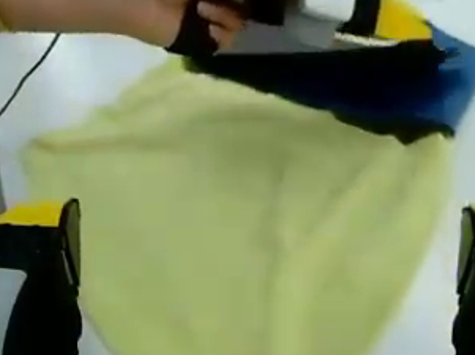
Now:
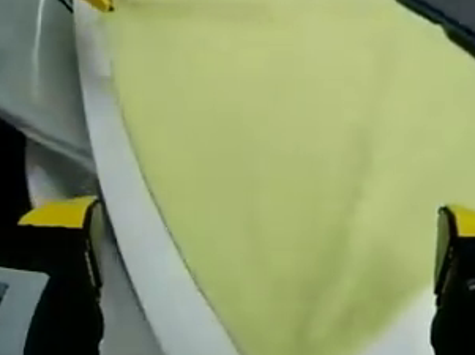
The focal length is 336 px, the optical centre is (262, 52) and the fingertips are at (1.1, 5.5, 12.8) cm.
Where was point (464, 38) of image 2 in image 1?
[354, 115]
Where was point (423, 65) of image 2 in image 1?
[316, 150]
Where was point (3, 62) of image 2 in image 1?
out of view
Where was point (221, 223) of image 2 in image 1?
[155, 340]
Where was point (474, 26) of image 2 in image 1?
[362, 97]
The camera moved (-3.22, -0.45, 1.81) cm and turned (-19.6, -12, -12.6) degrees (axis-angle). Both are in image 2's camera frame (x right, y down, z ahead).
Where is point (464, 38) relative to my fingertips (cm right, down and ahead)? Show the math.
Match in image 1: (354, 115)
Lens distortion: too large to triangulate
Estimated depth ≈ 22.6 cm
Right of the camera ≈ 15.6 cm
Down from the camera ≈ -1.1 cm
Offset = (right, down, depth) - fingertips = (15.6, -1.1, 22.6) - (1.1, 5.5, 12.8) = (14.5, -6.6, 9.8) cm
If I closed now, would that point be between the fingertips? no
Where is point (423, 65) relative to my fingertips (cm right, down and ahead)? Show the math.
Match in image 1: (316, 150)
Lens distortion: too large to triangulate
Estimated depth ≈ 21.6 cm
Right of the camera ≈ 11.3 cm
Down from the camera ≈ 0.9 cm
Offset = (right, down, depth) - fingertips = (11.3, 0.9, 21.6) - (1.1, 5.5, 12.8) = (10.2, -4.6, 8.8) cm
If I closed now, would that point be between the fingertips? no
